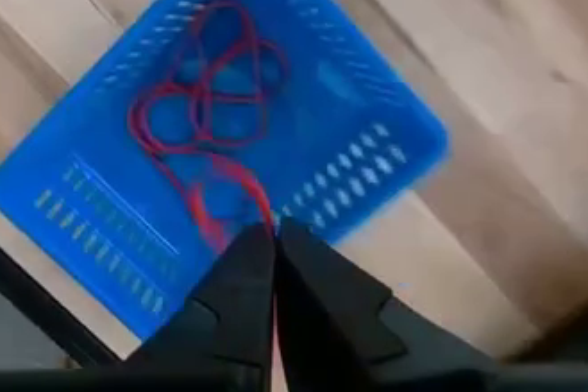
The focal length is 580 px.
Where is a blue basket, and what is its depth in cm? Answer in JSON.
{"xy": [88, 210], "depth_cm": 27.3}
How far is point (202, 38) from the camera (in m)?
0.27
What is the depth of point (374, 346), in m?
0.06
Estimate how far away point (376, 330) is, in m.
0.07
